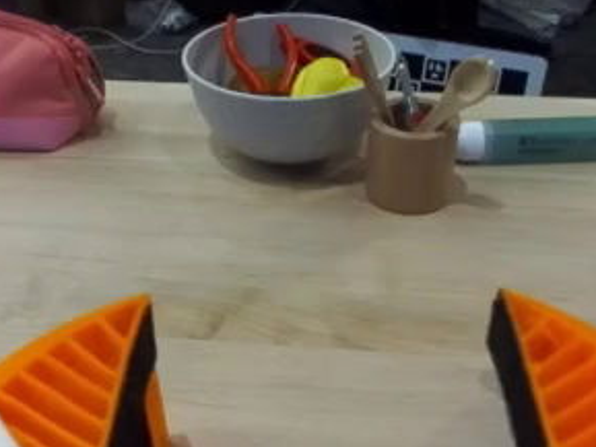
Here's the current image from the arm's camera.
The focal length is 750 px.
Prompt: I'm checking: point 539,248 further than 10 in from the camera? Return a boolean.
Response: true

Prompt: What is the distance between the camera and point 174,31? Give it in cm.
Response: 327.0 cm

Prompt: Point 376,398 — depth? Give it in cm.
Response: 37.2 cm

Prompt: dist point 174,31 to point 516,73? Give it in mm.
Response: 2094 mm

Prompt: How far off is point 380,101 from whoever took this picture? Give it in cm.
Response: 48.0 cm

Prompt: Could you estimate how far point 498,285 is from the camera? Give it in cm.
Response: 44.4 cm

